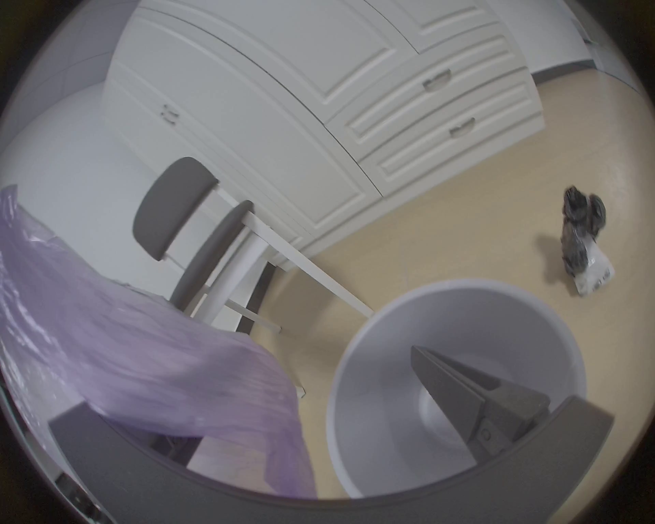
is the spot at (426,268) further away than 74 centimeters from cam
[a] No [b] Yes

[a]

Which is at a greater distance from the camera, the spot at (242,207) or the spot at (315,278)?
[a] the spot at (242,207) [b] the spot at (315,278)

[b]

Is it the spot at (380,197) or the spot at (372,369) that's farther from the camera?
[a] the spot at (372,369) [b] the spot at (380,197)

[b]

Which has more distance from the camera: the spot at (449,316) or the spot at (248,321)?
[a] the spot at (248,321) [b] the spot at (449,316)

[a]

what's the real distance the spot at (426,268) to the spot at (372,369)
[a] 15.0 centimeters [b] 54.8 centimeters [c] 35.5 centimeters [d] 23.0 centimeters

[c]

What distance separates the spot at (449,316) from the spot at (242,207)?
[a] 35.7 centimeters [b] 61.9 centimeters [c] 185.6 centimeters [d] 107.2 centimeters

[a]

